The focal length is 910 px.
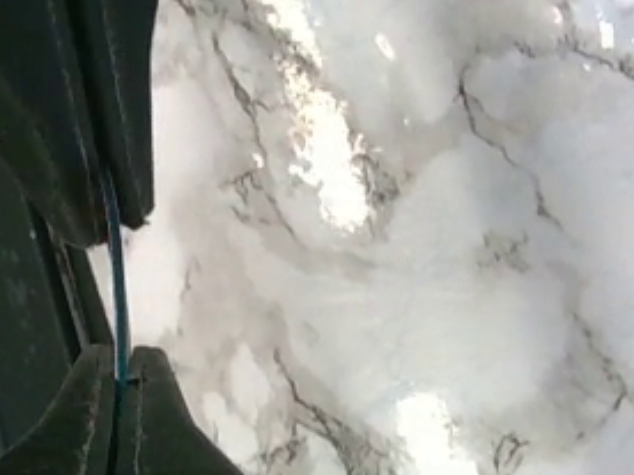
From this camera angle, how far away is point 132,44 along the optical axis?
0.392 ft

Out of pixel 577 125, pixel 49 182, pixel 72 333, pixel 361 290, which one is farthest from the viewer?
pixel 72 333

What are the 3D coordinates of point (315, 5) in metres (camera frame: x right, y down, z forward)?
(-0.001, -0.077, 0.305)

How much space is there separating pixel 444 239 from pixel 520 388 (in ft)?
0.17

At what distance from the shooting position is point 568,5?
0.28 metres

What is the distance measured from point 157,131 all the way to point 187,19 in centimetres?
4.1

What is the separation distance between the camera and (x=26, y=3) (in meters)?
0.10

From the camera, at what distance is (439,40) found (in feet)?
0.96

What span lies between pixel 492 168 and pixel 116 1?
0.640 ft

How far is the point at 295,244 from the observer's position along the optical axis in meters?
0.31

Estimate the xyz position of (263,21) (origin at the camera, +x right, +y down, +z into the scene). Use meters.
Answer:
(-0.019, -0.074, 0.311)

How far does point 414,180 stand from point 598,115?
0.06m

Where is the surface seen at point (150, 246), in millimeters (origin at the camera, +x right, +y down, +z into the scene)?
(-61, 3, 326)

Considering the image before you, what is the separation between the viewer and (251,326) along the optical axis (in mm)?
315

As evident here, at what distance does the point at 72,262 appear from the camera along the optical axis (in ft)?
1.11

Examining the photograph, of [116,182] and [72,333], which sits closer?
[116,182]

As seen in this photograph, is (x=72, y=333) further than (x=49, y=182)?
Yes

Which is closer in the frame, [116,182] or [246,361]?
[116,182]

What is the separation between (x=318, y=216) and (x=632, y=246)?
95 millimetres

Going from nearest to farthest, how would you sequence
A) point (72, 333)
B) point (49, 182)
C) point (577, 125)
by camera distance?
point (49, 182)
point (577, 125)
point (72, 333)

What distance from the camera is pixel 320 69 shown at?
1.000 ft

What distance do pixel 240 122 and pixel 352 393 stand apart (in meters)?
0.10

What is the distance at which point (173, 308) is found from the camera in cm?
32.4
